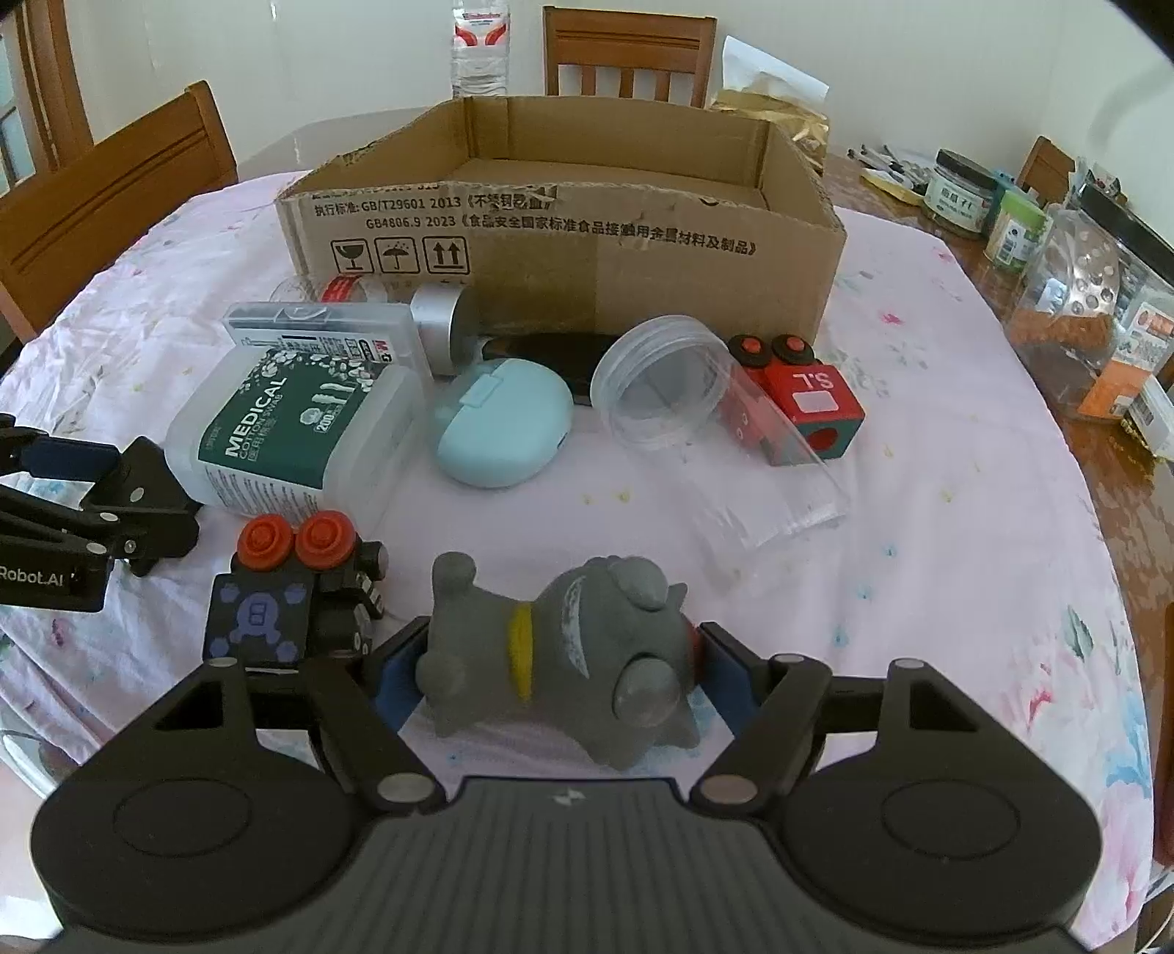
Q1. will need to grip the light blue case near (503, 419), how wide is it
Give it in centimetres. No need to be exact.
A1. Approx. 5 centimetres.

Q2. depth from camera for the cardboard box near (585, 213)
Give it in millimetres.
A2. Approx. 189 millimetres.

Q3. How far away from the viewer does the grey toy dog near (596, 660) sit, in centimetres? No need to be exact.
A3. Approx. 11 centimetres.

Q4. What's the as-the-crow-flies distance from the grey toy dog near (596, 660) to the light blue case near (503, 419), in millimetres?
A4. Approx. 103 millimetres.

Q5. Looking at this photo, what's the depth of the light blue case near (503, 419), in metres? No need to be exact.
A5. Approx. 0.19 metres.

